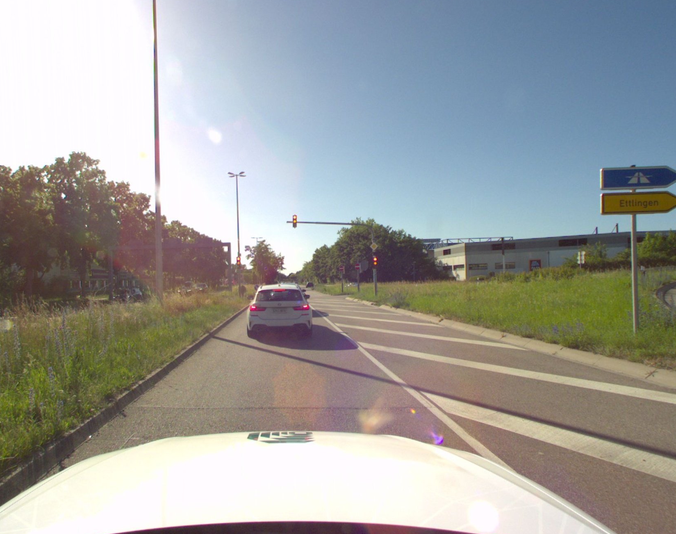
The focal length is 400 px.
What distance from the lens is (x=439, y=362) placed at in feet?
25.1

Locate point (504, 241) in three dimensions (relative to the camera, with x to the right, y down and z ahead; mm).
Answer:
(31027, -4718, 83329)

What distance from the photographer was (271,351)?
8576 millimetres

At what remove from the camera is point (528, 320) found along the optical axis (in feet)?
36.9

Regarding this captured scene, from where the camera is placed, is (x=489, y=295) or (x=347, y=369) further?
(x=489, y=295)

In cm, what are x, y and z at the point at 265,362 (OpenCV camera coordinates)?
(-144, 181, 748)

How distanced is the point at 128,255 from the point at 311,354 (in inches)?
2012

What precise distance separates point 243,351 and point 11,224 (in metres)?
28.5

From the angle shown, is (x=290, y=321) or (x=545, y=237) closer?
(x=290, y=321)

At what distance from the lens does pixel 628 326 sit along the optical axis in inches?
362

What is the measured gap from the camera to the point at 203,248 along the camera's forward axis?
42553mm

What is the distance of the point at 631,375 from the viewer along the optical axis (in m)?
6.97

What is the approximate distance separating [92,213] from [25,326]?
43.2 m

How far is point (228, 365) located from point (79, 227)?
34802mm

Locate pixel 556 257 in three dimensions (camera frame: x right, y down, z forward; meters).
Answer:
(38.77, -1.47, 80.14)

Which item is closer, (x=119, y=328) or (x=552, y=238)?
(x=119, y=328)

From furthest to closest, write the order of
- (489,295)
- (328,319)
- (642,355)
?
(489,295) > (328,319) > (642,355)

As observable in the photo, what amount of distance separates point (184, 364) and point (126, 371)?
174 cm

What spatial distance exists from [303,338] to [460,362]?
4.23 meters

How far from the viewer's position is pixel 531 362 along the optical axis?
306 inches

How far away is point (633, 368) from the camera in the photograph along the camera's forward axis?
716 centimetres

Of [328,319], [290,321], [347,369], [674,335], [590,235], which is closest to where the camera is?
[347,369]

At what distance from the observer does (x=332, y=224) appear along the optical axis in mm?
28037
